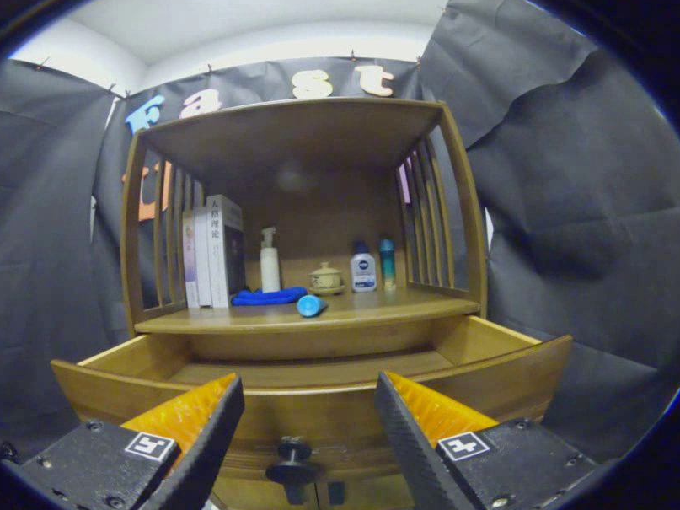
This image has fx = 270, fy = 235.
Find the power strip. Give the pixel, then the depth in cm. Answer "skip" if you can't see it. skip
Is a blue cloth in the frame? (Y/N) Y
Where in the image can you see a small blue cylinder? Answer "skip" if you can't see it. (x=311, y=306)
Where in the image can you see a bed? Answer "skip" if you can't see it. skip
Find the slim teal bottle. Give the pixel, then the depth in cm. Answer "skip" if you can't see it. (x=388, y=263), 69.3cm
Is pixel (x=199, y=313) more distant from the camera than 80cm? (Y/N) N
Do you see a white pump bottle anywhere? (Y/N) Y
